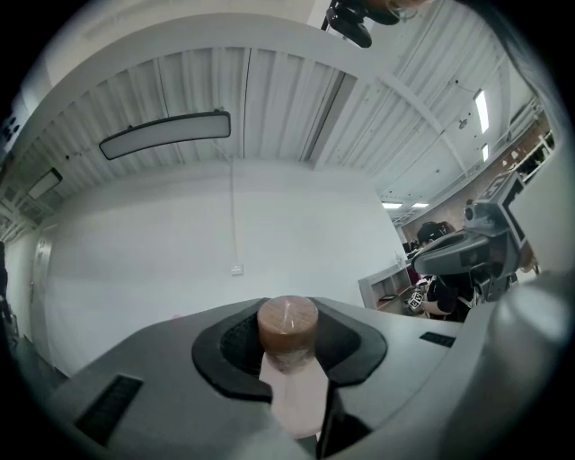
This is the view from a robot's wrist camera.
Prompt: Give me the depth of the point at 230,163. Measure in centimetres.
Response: ~138.9 cm

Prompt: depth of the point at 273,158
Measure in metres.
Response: ~1.574 m

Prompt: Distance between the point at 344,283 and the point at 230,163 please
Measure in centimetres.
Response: ~171.6 cm

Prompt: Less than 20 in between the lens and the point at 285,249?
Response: No

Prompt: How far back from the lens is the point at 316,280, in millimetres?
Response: ~1048 mm

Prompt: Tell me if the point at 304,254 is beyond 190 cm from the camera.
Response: No

